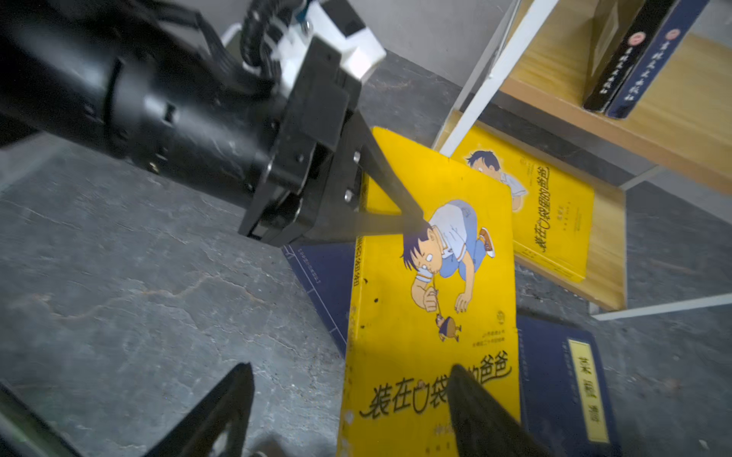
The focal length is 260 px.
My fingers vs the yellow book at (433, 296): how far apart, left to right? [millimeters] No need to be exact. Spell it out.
right fifty-seven millimetres
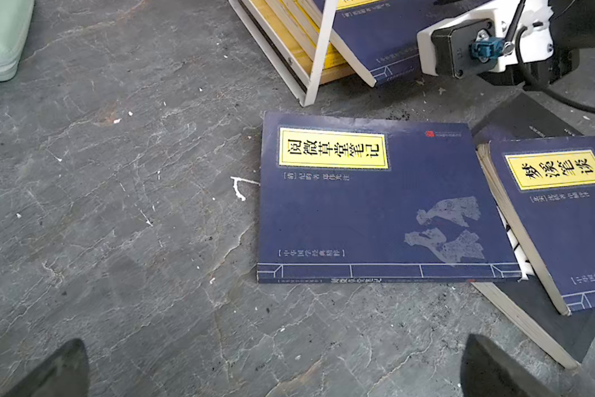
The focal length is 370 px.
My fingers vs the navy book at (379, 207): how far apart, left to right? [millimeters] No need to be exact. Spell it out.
right eighty-six millimetres
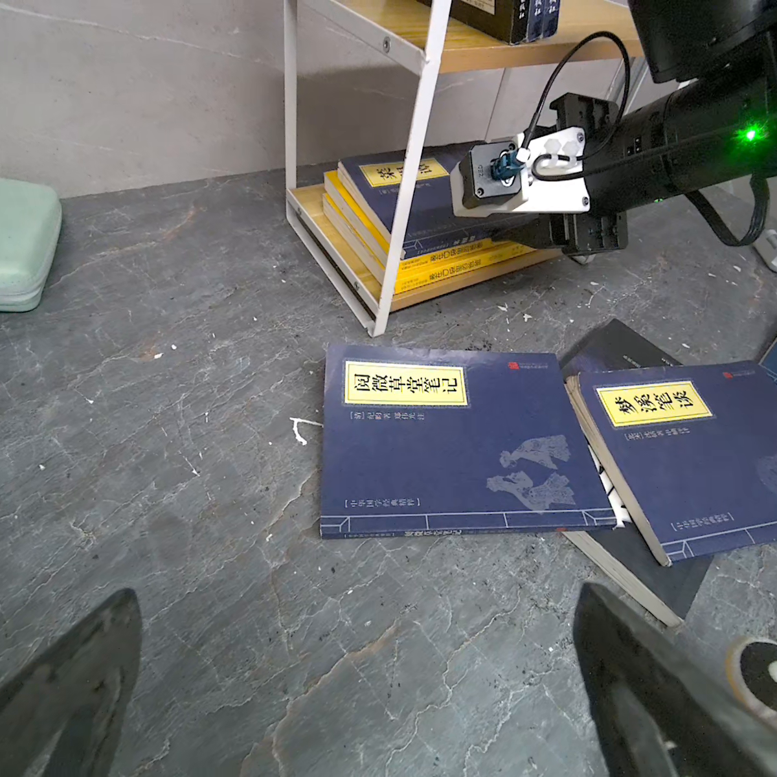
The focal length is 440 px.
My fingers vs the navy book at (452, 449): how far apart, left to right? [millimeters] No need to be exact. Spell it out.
right seventy millimetres
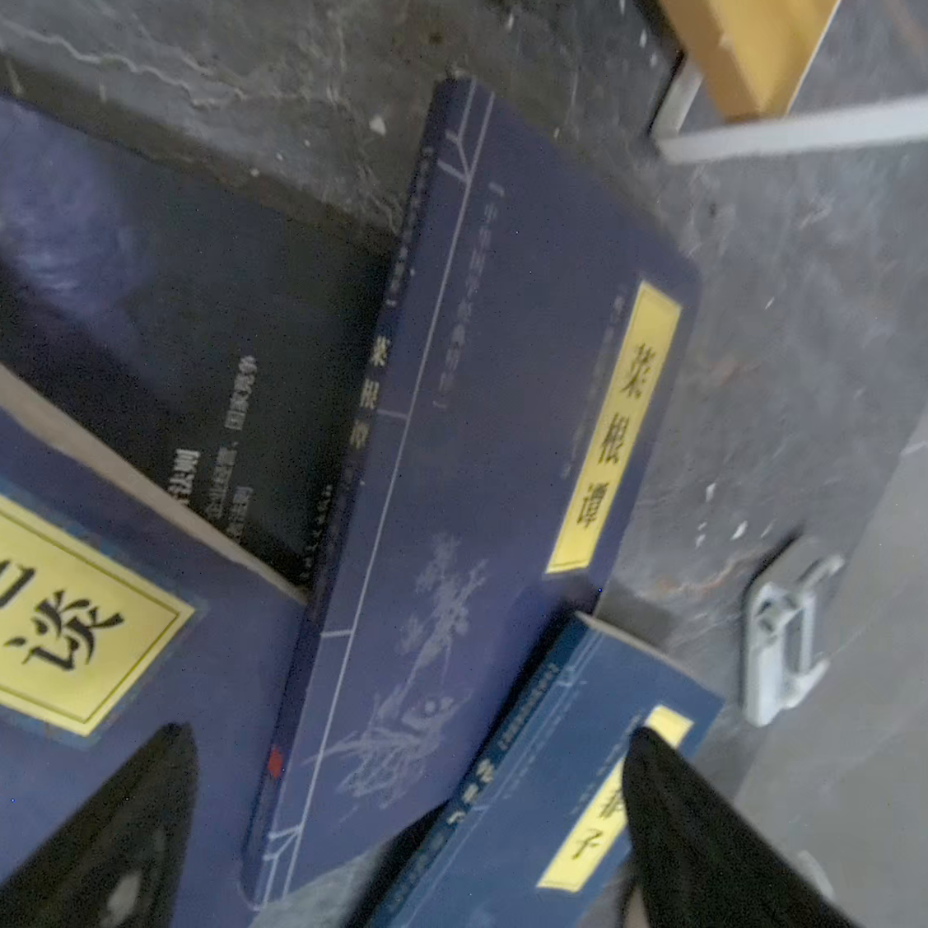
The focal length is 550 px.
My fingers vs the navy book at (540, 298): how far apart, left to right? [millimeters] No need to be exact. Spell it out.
right thirty-six millimetres
